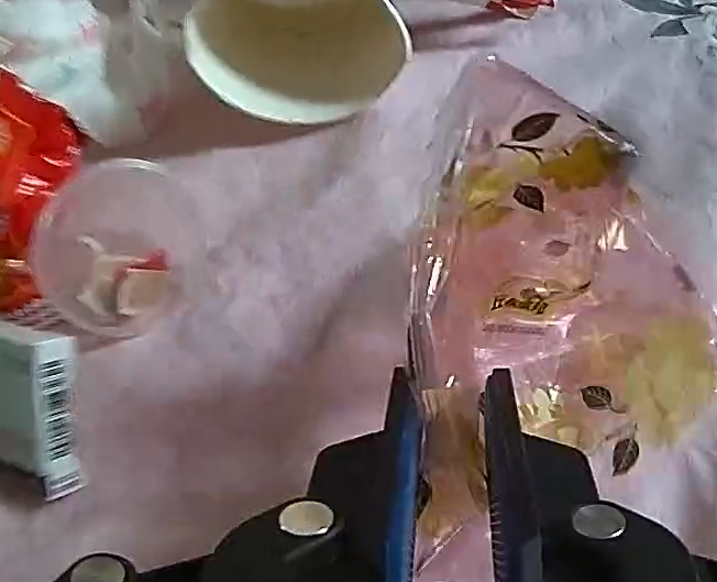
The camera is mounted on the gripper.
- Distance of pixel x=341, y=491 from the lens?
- Depth: 9.4 centimeters.
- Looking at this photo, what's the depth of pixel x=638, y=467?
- 15.0 centimeters from the camera.
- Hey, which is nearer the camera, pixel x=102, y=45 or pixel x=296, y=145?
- It looks like pixel x=296, y=145 is nearer.
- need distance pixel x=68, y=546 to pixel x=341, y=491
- Around 12.2 centimeters, point to point.
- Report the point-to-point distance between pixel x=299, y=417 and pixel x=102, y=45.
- I'd say 21.4 centimeters.
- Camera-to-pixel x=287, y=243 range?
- 22.4 centimeters, roughly.
